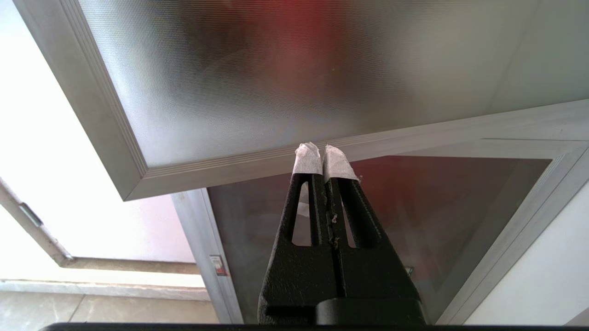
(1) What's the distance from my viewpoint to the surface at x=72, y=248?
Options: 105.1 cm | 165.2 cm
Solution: 105.1 cm
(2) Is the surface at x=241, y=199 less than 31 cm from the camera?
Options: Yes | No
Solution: No
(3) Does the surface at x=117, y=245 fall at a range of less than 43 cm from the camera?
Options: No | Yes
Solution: No
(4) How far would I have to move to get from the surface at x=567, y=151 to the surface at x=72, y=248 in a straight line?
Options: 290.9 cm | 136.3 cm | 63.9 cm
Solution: 136.3 cm
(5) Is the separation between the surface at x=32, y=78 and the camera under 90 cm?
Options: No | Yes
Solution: Yes
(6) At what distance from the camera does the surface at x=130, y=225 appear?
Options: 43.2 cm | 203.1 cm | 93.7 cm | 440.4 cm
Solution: 93.7 cm
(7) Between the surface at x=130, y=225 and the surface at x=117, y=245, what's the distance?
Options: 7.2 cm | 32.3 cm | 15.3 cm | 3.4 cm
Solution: 15.3 cm
